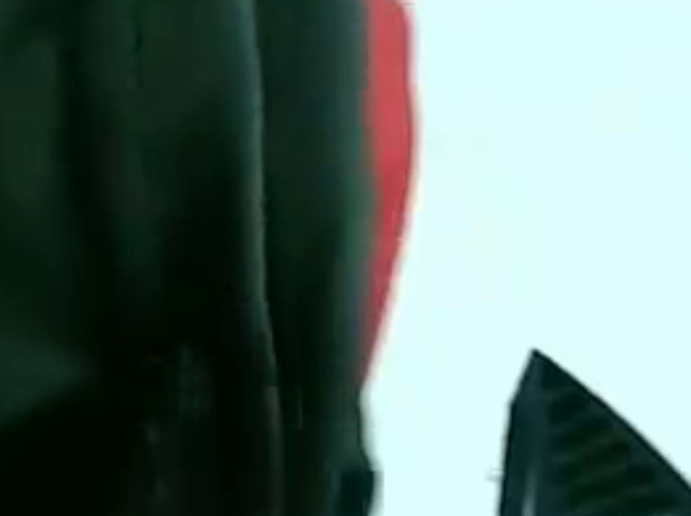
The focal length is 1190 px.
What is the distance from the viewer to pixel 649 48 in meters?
0.288

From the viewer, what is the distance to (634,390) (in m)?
0.271

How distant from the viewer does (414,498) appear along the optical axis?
24.0 centimetres

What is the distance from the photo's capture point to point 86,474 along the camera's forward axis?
111 mm

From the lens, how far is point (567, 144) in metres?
0.271

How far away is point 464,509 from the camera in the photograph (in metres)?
0.245

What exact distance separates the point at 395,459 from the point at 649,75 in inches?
4.51

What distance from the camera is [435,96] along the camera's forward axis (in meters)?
0.255

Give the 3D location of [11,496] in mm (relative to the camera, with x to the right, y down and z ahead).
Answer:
(-30, 21, 107)

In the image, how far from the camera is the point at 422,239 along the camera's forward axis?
0.249 meters

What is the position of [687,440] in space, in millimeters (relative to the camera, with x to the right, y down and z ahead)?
(77, 41, 278)

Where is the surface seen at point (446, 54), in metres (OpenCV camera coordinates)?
(0.022, -0.044, 0.258)

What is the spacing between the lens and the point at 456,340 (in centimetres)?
25.0
